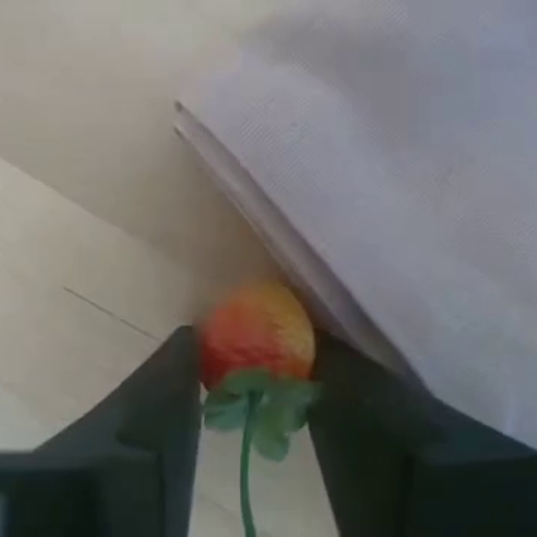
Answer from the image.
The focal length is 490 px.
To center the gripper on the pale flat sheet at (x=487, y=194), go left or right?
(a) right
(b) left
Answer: (a)
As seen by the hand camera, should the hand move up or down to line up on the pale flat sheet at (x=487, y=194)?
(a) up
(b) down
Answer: (a)
